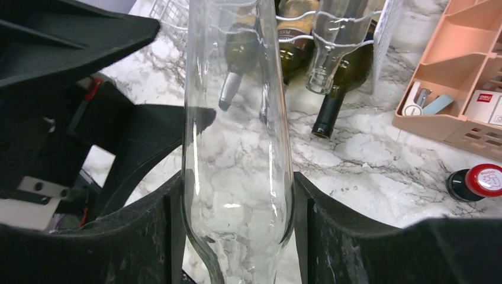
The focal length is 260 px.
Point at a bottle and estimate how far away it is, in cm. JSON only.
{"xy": [241, 41], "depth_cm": 13.9}
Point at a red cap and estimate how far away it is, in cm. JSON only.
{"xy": [483, 177], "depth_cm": 26.8}
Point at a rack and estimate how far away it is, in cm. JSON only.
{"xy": [459, 69], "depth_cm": 32.3}
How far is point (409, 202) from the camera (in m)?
0.351
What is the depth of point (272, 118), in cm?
12.6
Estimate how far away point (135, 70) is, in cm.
63.7
